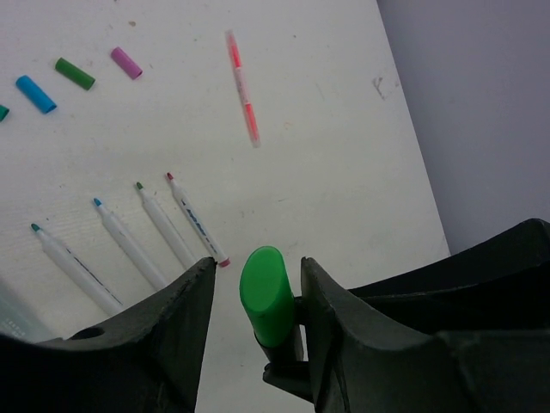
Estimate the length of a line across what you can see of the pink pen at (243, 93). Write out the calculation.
Real size: about 15.5 cm
Edge pixels: (228, 30), (257, 147)
Size in the image = sqrt((257 - 228)^2 + (147 - 30)^2) = 121 px
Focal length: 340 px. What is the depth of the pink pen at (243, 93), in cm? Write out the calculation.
Distance = focal length * real size / size in the image = 340 * 15.5 / 121 = 43.6 cm
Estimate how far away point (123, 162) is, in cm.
31.5
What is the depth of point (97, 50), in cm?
31.9
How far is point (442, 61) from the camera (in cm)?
67.2
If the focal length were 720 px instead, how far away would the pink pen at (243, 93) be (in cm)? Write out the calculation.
Distance = focal length * real size / size in the image = 720 * 15.5 / 121 = 92.2 cm
